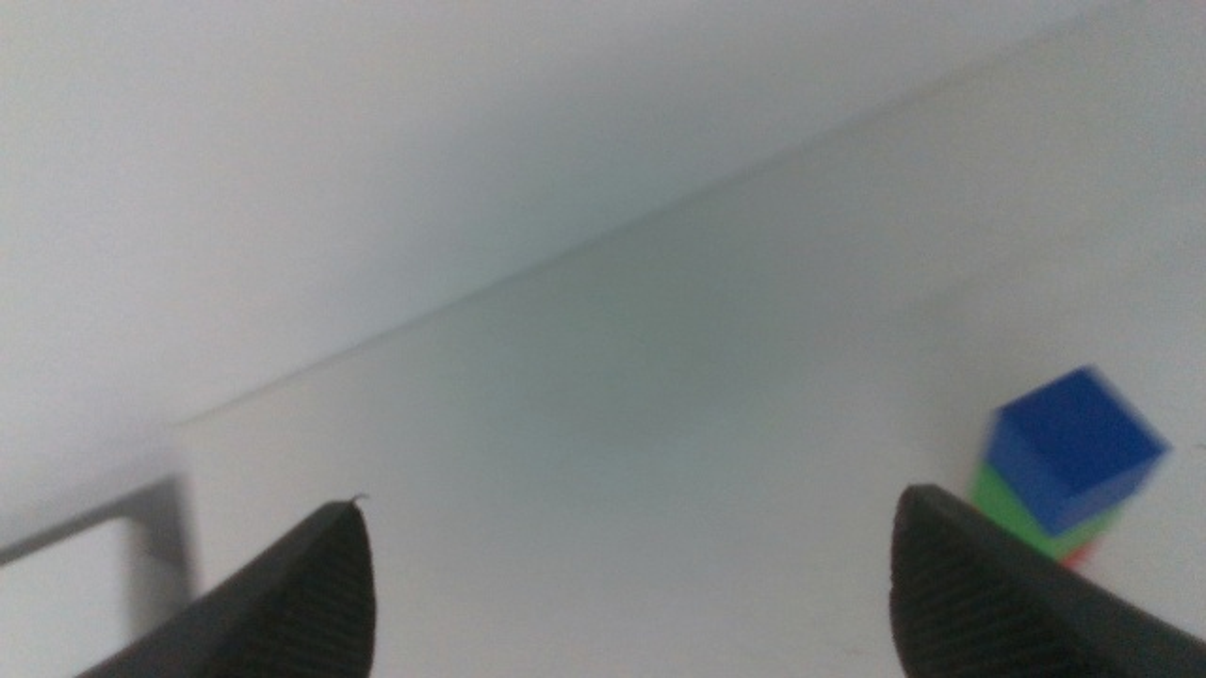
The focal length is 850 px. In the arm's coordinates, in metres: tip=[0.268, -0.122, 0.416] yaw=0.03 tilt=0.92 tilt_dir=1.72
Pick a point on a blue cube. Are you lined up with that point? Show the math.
Blue cube: at (1073, 449)
Where the gripper would land if lowered straight down: below the picture
Gap right in the picture ≈ 0.157 m
Gap up in the picture ≈ 0.109 m
Picture right, in the arm's axes = (cos(yaw), sin(yaw)) = (cos(0.03), sin(0.03)) = (1.000, 0.030)
Picture up, in the arm's axes = (-sin(yaw), cos(yaw)) = (-0.030, 1.000)
Move = gap right × picture right + gap up × picture up = 0.157 × (1.000, 0.030) + 0.109 × (-0.030, 1.000) = (0.154, 0.114) m
Goal = tip + move = (0.268, -0.122) + (0.154, 0.114) = (0.422, -0.008) m
Length of the move = √(0.154² + 0.114²) = 0.192 m
Lined up (within 0.02 m)? 0.192 ≥ 0.02, so no
